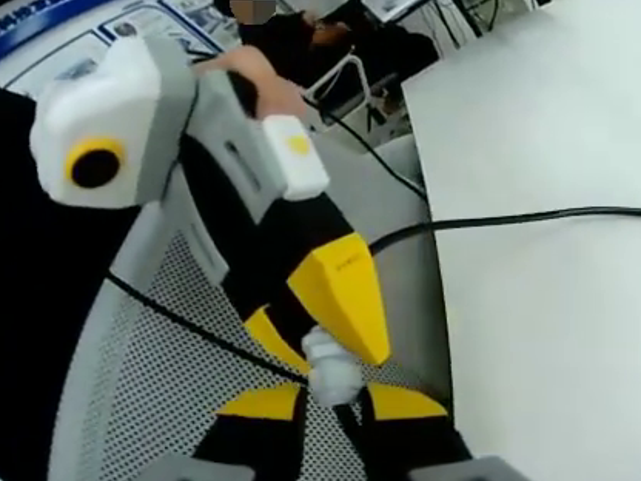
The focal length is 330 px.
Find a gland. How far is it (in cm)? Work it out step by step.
Location: (333, 373)
Edges: (310, 369), (357, 360)
Size in pixels = sqrt((357 - 310)^2 + (369 - 360)^2) = 48 px
Real size ≈ 1.7 cm
Depth = focal length * real size / size in pixels = 330 * 1.7 / 48 = 11.7 cm
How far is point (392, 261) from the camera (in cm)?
33.3
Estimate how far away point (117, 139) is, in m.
0.099
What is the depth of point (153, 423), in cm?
15.2
